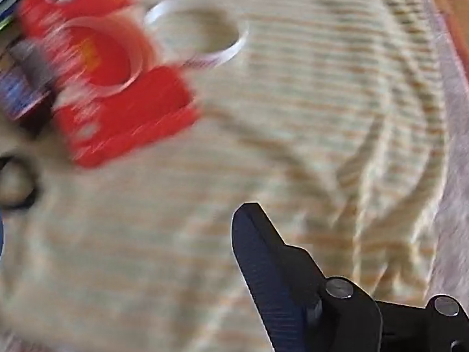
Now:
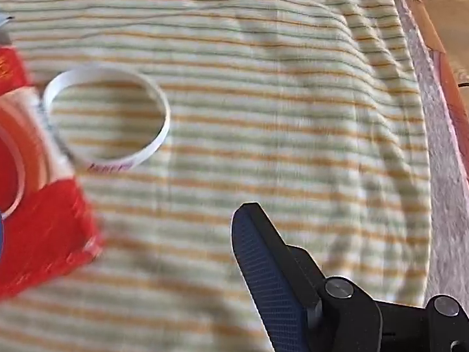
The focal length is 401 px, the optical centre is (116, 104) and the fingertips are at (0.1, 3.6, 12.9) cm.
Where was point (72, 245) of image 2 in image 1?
[178, 106]
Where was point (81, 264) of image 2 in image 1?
[182, 125]
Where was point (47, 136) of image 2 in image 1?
[152, 39]
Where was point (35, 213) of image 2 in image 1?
[147, 86]
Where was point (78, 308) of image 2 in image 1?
[177, 162]
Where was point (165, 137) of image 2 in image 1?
[241, 47]
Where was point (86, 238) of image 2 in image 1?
[188, 102]
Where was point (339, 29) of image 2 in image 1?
out of view
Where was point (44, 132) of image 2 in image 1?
[150, 36]
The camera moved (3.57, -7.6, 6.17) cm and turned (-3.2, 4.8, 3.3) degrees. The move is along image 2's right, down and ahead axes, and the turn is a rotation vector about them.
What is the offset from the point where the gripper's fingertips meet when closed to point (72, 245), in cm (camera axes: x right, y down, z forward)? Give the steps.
Match in image 1: (178, 106)
Lens distortion: small
Corrected for the turn = (178, 106) rotated by (3.2, -4.8, -3.3) degrees = (143, 81)
Parallax in y = 81 − 245 = -164 px
Pixels from centre = 81 − 104 = -23 px
Depth = (focal length × move down − pixels from centre × move ahead) / parallax = (401 × (-7.6) − (-23) × 6.17) / (-164) = (-3047.6 − (-141.91)) / (-164) = -2905.69 / (-164) = 17.7 cm
Right of the camera ≈ -2.1 cm
Down from the camera ≈ 6.6 cm
Offset = (right, down, depth) − fingertips = (-2.1, 6.6, 17.7) − (0.1, 3.6, 12.9) = (-2.2, 3.0, 4.8) cm
Between the fingers? no
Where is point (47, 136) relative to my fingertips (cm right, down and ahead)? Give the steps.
Match in image 1: (152, 39)
Lens distortion: small
Corrected for the turn = (152, 39) rotated by (3.2, -4.8, -3.3) degrees = (114, 15)
Parallax in y = 15 − 136 = -121 px
Pixels from centre = 15 − 104 = -89 px
Depth = (focal length × move down − pixels from centre × move ahead) / parallax = (401 × (-7.6) − (-89) × 6.17) / (-121) = (-3047.6 − (-549.13)) / (-121) = -2498.47 / (-121) = 20.6 cm
Right of the camera = (x − centre x) × depth / focal length = (47 − 116) × 20.6 / 401 = -3.5 cm
Down from the camera = (y − centre y) × depth / focal length = (136 − 104) × 20.6 / 401 = 1.6 cm
Offset = (right, down, depth) − fingertips = (-3.5, 1.6, 20.6) − (0.1, 3.6, 12.9) = (-3.6, -2.0, 7.7) cm
Between the fingers? no
